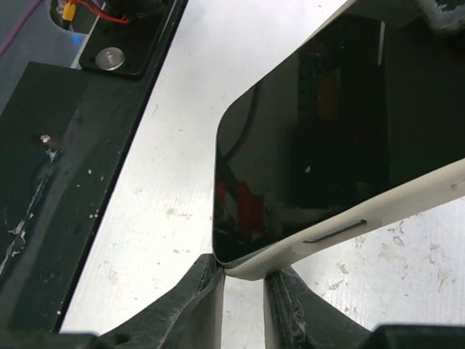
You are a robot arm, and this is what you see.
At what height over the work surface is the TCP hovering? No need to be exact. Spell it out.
eighteen centimetres
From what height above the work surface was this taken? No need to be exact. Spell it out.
thirty-three centimetres
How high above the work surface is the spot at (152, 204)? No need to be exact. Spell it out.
zero centimetres
